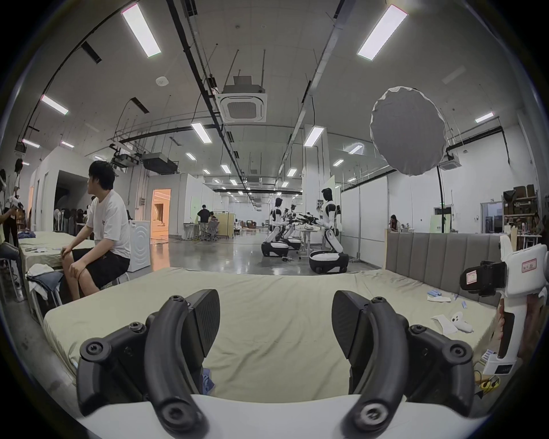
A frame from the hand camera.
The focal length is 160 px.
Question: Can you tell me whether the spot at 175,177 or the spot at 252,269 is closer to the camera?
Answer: The spot at 252,269 is in front.

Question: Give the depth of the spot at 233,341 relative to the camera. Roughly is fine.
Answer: It's about 0.4m away.

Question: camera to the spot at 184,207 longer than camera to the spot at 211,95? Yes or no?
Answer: Yes

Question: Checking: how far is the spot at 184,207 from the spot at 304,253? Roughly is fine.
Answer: ~5.4m

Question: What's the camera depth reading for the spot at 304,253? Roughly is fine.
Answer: Depth: 4.8m.

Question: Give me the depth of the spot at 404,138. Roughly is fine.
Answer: Maybe 1.0m.

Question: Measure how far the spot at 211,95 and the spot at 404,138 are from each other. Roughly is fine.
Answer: It comes to 3.5m.

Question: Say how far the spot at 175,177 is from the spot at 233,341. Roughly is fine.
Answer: That's roughly 7.9m.

